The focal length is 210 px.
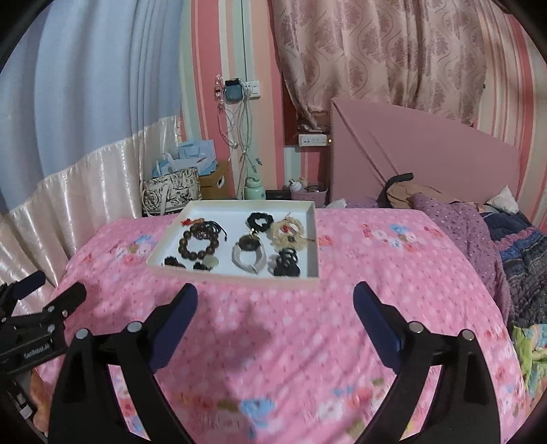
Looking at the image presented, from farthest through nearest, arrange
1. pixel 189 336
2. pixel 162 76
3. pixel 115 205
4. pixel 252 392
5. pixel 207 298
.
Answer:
pixel 162 76, pixel 115 205, pixel 207 298, pixel 189 336, pixel 252 392

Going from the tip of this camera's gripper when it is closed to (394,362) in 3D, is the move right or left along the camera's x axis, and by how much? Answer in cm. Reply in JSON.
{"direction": "right", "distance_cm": 4.6}

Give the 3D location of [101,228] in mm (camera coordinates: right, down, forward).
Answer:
(-565, 14, 518)

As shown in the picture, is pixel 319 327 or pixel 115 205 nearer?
pixel 319 327

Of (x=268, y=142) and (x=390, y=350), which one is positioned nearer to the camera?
(x=390, y=350)

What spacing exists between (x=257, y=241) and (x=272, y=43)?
3.163 feet

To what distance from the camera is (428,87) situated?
0.76 metres

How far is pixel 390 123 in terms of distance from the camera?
87.3 centimetres

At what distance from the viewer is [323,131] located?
100.2cm

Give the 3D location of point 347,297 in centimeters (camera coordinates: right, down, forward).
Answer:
(12.1, 12.0, 31.7)

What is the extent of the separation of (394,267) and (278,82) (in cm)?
95.1

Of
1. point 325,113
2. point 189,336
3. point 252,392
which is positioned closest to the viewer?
point 252,392

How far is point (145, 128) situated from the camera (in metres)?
0.67

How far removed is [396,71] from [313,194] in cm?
85.5

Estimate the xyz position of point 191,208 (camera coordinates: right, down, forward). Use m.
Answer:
(-0.224, -0.042, 0.541)

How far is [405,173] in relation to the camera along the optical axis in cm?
96.3

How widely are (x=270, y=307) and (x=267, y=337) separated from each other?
0.182 ft

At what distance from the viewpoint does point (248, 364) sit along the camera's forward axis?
237 millimetres

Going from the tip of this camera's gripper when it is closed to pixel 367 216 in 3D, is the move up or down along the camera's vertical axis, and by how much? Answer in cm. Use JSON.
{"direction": "up", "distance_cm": 5.6}

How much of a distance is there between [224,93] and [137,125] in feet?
1.65

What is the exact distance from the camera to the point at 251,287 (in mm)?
347

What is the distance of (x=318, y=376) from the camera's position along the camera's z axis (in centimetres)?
21.7

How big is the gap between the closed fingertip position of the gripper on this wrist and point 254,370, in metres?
0.19

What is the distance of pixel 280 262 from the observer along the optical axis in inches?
13.97

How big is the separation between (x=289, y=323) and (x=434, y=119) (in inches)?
51.36

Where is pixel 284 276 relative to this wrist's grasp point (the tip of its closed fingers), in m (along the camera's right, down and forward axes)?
(0.017, 0.053, 0.224)

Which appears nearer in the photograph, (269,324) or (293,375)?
(293,375)
